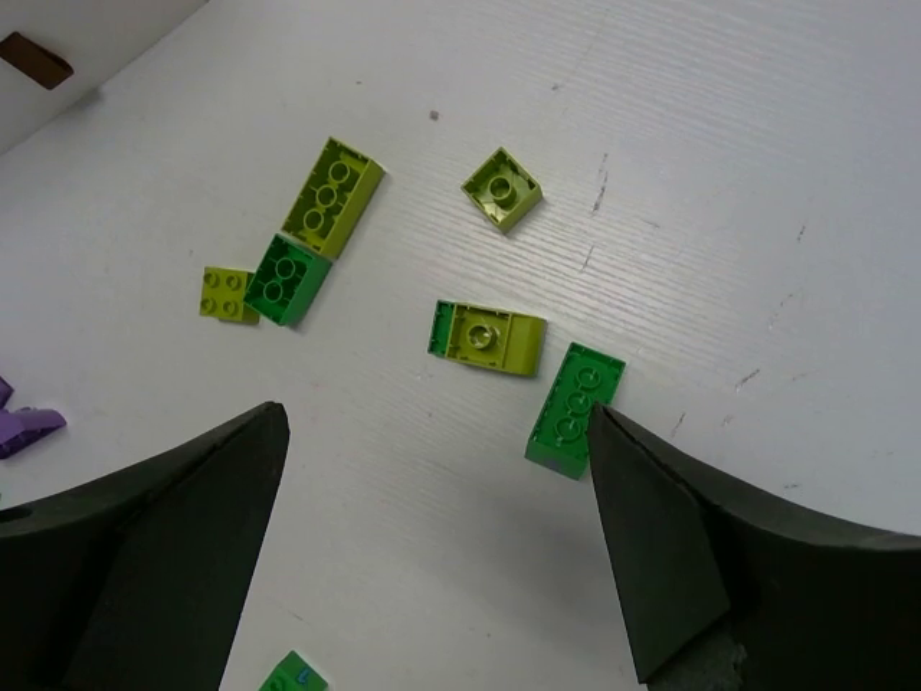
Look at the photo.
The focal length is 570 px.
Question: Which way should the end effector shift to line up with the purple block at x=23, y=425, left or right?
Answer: Left.

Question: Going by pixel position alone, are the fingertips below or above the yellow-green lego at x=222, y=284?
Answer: Below.

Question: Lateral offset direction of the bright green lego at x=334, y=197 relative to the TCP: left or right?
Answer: Left.

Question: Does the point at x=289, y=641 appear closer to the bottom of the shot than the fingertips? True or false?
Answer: True.

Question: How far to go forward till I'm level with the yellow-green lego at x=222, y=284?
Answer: Approximately 0.174 meters.

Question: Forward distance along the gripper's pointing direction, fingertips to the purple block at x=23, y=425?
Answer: Approximately 0.118 meters.

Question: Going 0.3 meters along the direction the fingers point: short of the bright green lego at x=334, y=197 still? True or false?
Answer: False.

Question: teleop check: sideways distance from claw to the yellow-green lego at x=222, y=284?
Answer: Left 0.145 meters.

